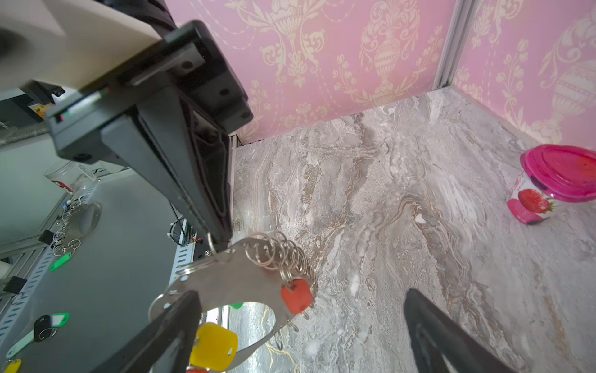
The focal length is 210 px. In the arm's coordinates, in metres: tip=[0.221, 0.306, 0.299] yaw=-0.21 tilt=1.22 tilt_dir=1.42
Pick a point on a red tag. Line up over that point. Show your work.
Red tag: at (296, 298)
Going straight down, the gripper lands at: (328, 361)
Gap right in the image ≈ -0.012 m
Gap up in the image ≈ 0.021 m
Image right, in the arm's axes = (cos(yaw), sin(yaw)) = (cos(-0.21), sin(-0.21)) = (0.978, -0.208)
Image up, in the arm's axes = (-sin(yaw), cos(yaw)) = (0.208, 0.978)
Move = gap right * image right + gap up * image up = -0.012 * (0.978, -0.208) + 0.021 * (0.208, 0.978) = (-0.007, 0.023) m
New position = tip + move = (0.221, 0.306) + (-0.007, 0.023) = (0.214, 0.329) m
Length of the move = sqrt((-0.007)^2 + 0.023^2) = 0.024 m
Lined up before the move (within 0.02 m)? 0.024 >= 0.02, so no
